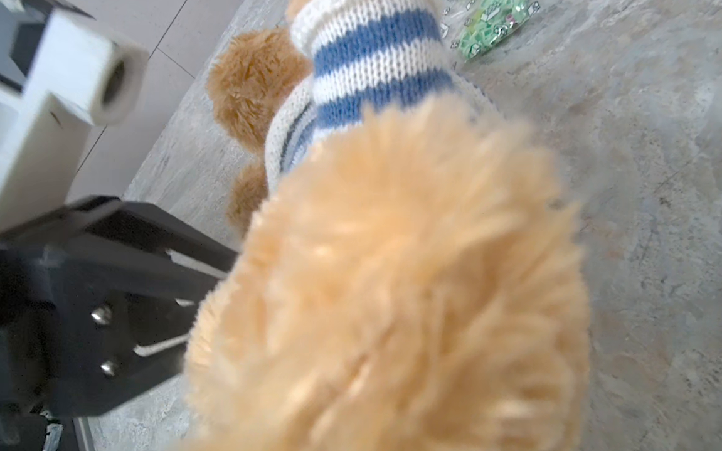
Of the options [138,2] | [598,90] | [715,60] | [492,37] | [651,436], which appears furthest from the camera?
[138,2]

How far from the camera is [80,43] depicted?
0.501 ft

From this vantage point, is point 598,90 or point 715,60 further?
point 598,90

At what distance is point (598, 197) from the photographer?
0.632ft

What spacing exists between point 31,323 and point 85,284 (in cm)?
2.3

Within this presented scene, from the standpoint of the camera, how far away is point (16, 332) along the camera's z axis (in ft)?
0.50

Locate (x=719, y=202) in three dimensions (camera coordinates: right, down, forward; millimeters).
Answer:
(144, -8, 161)

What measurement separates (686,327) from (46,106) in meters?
0.24

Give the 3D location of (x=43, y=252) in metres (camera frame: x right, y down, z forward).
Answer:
(-0.110, 0.009, 0.155)

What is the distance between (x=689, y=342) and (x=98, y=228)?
23.9 cm

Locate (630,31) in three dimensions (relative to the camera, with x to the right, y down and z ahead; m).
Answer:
(0.142, -0.095, 0.220)

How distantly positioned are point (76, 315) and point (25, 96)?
72 mm

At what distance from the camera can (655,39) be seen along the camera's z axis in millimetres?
209

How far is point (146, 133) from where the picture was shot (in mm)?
672

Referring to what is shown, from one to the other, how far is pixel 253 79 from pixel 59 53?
0.09 m

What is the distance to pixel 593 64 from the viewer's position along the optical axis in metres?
0.23

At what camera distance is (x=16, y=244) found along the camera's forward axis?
15.7 centimetres

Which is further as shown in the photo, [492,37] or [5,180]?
[492,37]

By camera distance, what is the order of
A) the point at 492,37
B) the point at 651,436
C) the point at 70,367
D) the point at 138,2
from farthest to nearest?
the point at 138,2
the point at 492,37
the point at 70,367
the point at 651,436

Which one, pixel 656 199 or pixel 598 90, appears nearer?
pixel 656 199

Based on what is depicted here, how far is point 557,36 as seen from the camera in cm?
24.9

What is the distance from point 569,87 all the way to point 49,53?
23.1 centimetres

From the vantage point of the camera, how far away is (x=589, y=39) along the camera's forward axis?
0.23 meters
